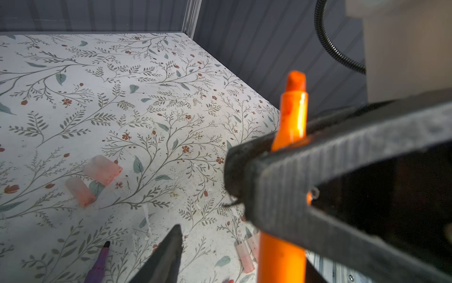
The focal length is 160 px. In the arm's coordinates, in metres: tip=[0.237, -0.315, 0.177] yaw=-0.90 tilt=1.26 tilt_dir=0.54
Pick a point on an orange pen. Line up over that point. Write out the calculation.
Orange pen: at (281, 267)
Where the gripper would land: (175, 273)
Offset right in the image: about -0.008 m (measured parallel to the ground, though from here the point appears right of the landing spot)
Offset up in the image: about -0.023 m (measured parallel to the ground, though from here the point appears above the landing spot)
Image right, in the arm's axes = (cos(yaw), sin(yaw)) = (cos(-0.90), sin(-0.90)) = (0.622, -0.783)
Image up, in the arm's axes = (-sin(yaw), cos(yaw)) = (0.783, 0.622)
Move = offset right * image right + offset up * image up = -0.008 * (0.622, -0.783) + (-0.023) * (0.783, 0.622) = (-0.023, -0.008) m
Goal = tip + move = (0.237, -0.315) + (-0.023, -0.008) = (0.214, -0.323) m
Distance to move = sqrt((-0.023)^2 + (-0.008)^2) = 0.024 m
Already lined up (within 0.02 m)? 0.024 >= 0.02, so no
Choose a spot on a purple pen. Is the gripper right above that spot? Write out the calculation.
Purple pen: at (96, 273)
Where the gripper would land: (175, 273)
Offset right in the image: about -0.084 m
Offset up in the image: about -0.005 m
Image right, in the arm's axes = (cos(yaw), sin(yaw)) = (cos(-0.90), sin(-0.90)) = (0.622, -0.783)
Image up, in the arm's axes = (-sin(yaw), cos(yaw)) = (0.783, 0.622)
Move = offset right * image right + offset up * image up = -0.084 * (0.622, -0.783) + (-0.005) * (0.783, 0.622) = (-0.056, 0.063) m
Goal = tip + move = (0.237, -0.315) + (-0.056, 0.063) = (0.181, -0.252) m
Distance to move = sqrt((-0.056)^2 + 0.063^2) = 0.084 m
Lined up (within 0.02 m)? 0.084 >= 0.02, so no
